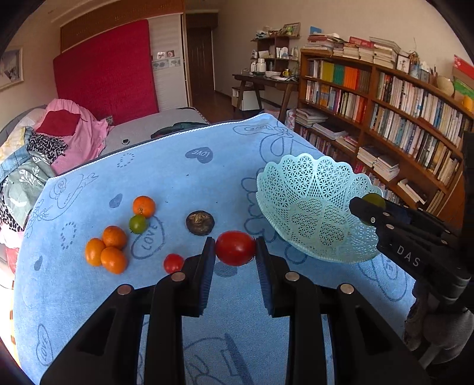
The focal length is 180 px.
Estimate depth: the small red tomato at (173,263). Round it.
21 centimeters
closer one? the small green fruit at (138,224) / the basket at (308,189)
the small green fruit
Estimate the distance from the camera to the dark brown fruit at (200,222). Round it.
25 centimeters
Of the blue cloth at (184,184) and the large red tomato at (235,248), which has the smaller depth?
the large red tomato
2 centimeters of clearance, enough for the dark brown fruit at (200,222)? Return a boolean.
false
